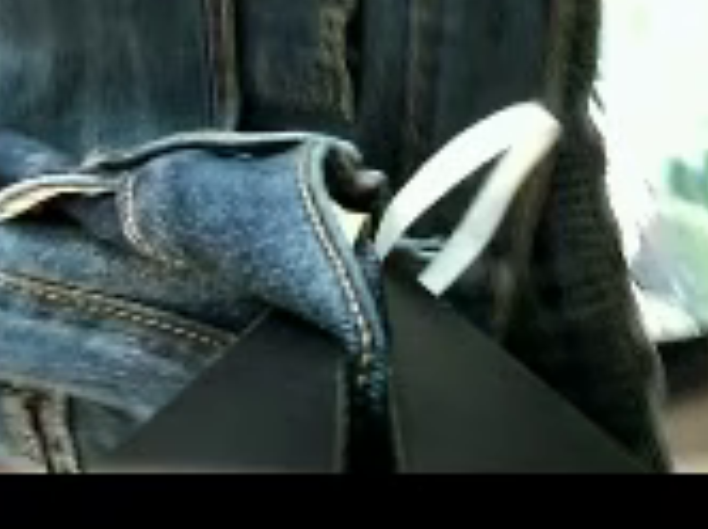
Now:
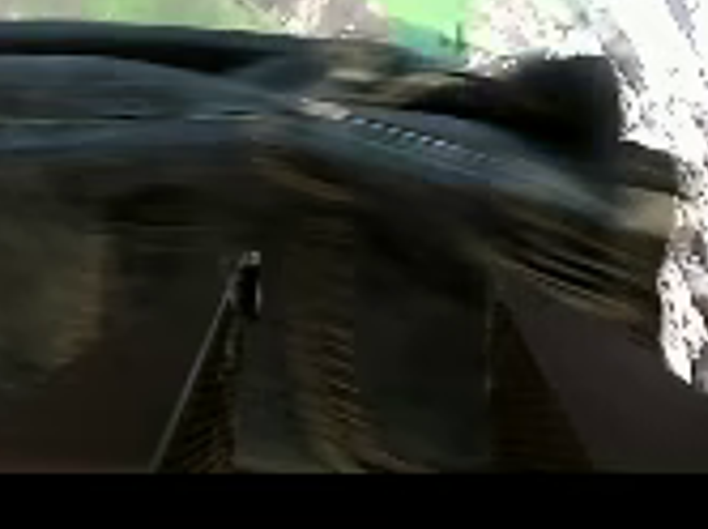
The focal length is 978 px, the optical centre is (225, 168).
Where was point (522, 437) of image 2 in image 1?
on the gripper
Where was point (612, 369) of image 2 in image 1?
on the gripper
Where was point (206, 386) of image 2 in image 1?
on the gripper
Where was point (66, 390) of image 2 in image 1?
on the gripper
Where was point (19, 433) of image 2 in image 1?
on the gripper
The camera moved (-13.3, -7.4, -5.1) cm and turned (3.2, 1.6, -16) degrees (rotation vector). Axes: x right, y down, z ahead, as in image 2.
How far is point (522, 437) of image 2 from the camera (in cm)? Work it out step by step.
Same point in image 1: it moves with the camera, so can't triangulate
Depth ≈ 13.7 cm
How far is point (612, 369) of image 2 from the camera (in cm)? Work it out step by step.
Same point in image 1: it moves with the camera, so can't triangulate
Depth ≈ 11.9 cm
